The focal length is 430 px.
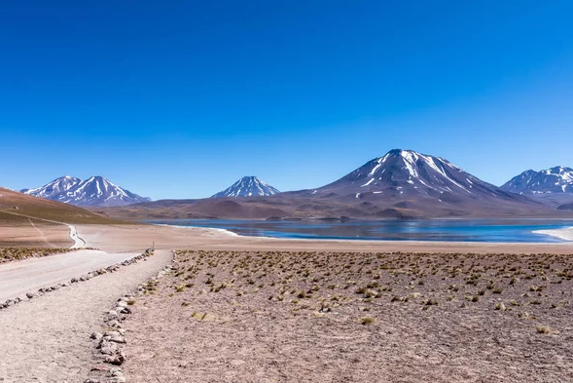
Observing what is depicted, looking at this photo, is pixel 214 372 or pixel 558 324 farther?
pixel 558 324

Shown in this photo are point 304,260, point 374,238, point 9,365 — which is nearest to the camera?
point 9,365

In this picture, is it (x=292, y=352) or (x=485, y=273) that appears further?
(x=485, y=273)

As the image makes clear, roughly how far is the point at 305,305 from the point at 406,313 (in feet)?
11.5

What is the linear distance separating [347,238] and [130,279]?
182ft

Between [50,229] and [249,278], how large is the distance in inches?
2685

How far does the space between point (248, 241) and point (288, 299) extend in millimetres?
47441

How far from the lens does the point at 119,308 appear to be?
13517 mm

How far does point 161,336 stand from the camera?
10.7 m

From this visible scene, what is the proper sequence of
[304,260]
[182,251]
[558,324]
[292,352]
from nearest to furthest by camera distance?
1. [292,352]
2. [558,324]
3. [304,260]
4. [182,251]

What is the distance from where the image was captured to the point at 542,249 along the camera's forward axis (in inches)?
1799

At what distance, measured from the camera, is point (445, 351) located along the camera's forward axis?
967 cm

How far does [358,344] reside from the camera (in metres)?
10.2

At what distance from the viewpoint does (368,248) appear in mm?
49217

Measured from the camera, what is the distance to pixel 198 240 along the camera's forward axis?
6638cm

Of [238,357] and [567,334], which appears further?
[567,334]

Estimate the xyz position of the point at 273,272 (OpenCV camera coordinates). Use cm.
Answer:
(-75, 479, 2518)

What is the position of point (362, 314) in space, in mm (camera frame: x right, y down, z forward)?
(2473, 4000, 13839)

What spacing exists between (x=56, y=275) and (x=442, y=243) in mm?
48671

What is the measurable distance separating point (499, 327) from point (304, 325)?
5.45 m

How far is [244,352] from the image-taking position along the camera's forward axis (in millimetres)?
9547

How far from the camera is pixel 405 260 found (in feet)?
104

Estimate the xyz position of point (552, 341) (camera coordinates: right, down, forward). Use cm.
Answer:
(650, 367, 1036)
